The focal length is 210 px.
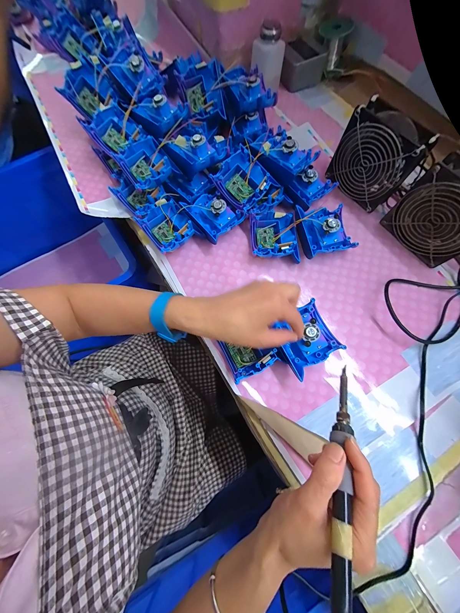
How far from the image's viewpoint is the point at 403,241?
0.378 metres

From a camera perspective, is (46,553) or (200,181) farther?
(200,181)

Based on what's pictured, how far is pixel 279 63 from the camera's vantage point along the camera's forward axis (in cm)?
45.0

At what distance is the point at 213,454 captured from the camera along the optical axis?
0.469 meters

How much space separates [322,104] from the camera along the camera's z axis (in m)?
0.497

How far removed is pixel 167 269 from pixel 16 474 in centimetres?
29.1

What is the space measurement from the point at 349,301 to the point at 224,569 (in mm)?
370

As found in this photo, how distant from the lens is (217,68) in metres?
0.402

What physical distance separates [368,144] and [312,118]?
0.705 feet

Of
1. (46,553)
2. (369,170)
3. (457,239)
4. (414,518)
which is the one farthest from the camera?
(369,170)

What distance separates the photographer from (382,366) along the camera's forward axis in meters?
0.319

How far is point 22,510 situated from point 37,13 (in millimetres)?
1085

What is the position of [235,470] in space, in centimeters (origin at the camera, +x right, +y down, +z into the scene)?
(1.2, 36.3, 47.7)

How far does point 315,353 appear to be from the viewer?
30.5cm

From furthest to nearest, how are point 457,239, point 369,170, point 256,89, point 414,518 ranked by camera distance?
point 256,89, point 369,170, point 457,239, point 414,518

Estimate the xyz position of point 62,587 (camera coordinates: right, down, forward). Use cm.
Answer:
(-11.0, 18.4, 14.0)

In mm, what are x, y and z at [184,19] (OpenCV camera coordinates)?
(-101, -643, 481)

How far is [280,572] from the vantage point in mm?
187

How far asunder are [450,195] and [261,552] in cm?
46.8

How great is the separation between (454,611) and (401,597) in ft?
0.171

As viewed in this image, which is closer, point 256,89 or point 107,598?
point 107,598

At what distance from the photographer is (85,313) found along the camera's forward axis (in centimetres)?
26.7
